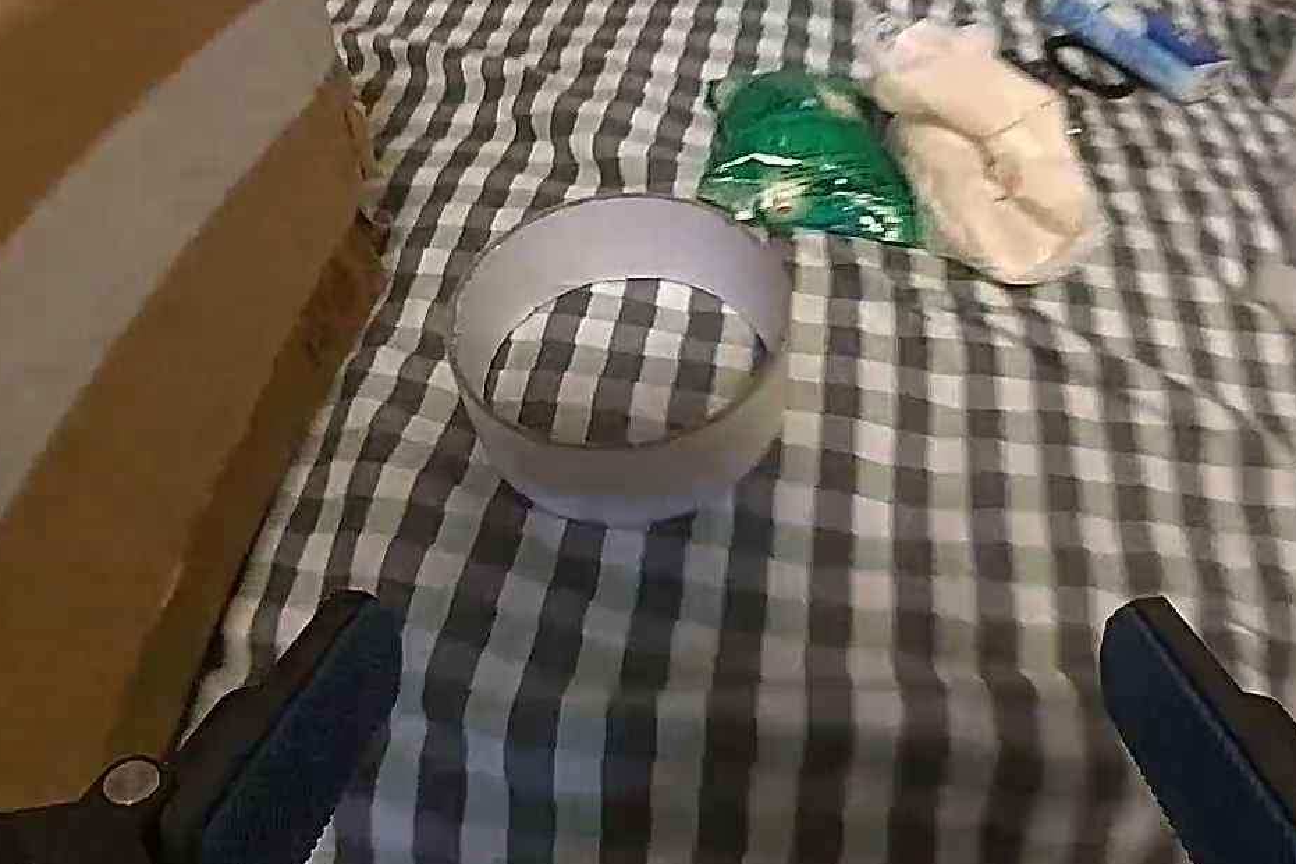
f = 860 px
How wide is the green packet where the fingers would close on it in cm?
5.5cm

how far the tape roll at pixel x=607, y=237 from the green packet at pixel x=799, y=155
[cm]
6.1cm

